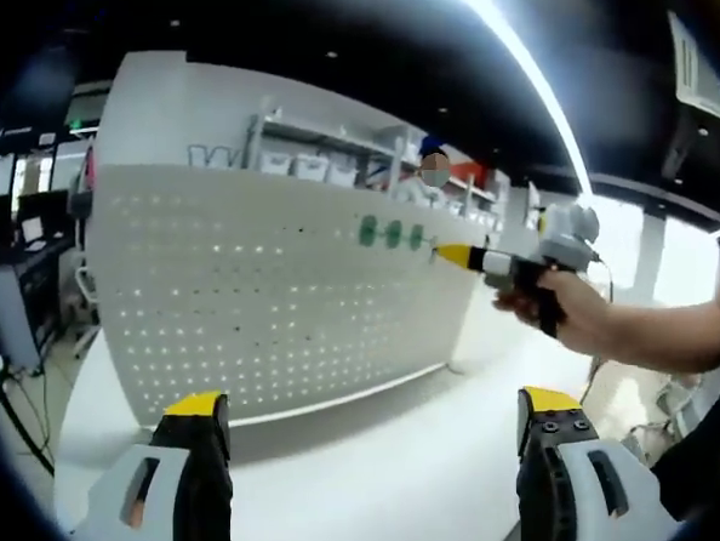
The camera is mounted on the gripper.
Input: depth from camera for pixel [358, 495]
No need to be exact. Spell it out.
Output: Twenty-five centimetres
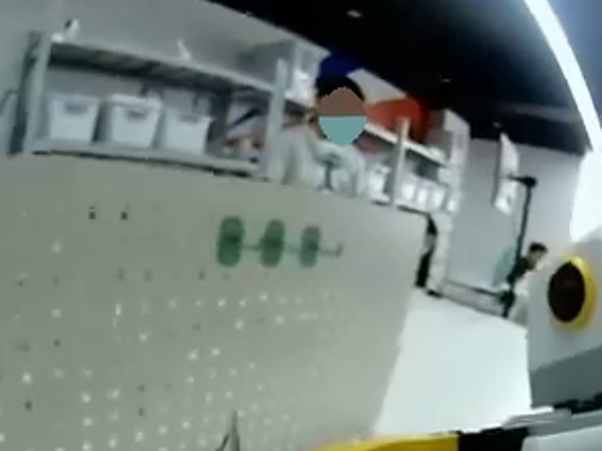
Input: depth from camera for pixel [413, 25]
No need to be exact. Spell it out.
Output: Three hundred thirty centimetres
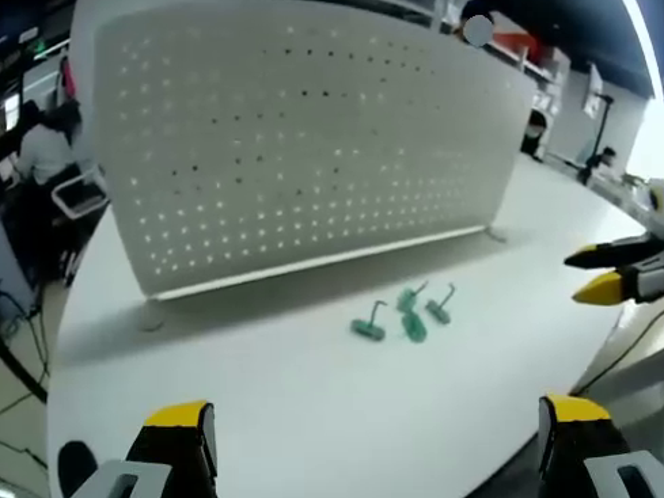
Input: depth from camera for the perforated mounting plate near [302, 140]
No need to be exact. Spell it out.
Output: Thirty-four centimetres
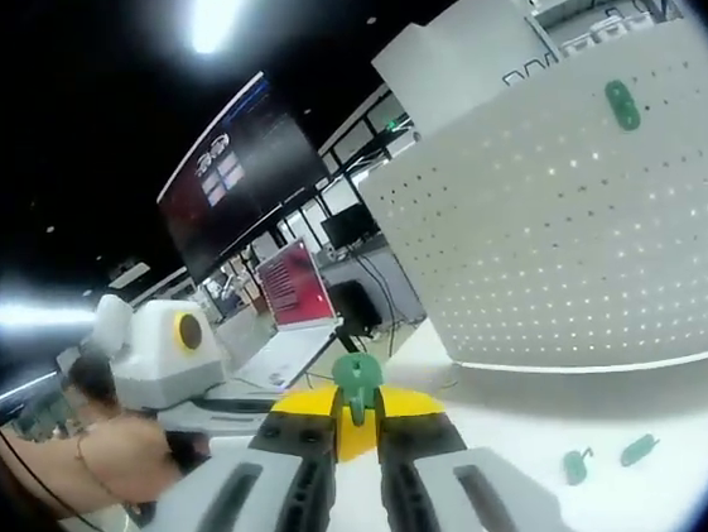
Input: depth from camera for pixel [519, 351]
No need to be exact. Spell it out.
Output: Thirty-three centimetres
